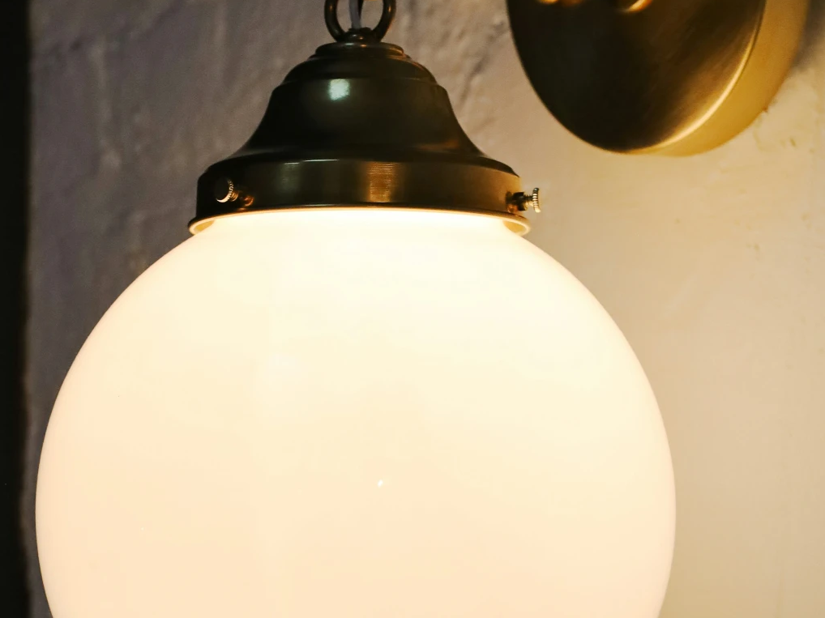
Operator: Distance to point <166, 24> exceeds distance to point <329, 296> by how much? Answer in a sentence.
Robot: Along the optical axis, point <166, 24> lies beyond point <329, 296> by 453 mm.
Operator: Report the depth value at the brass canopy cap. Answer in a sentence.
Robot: The depth of the brass canopy cap is 760 mm.
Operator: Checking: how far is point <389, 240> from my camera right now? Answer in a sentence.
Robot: Point <389, 240> appears at a camera distance of 747 mm.
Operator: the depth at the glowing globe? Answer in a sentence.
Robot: The picture puts the glowing globe at a depth of 708 mm.
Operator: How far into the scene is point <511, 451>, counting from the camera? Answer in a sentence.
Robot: Point <511, 451> appears at a camera distance of 714 mm.
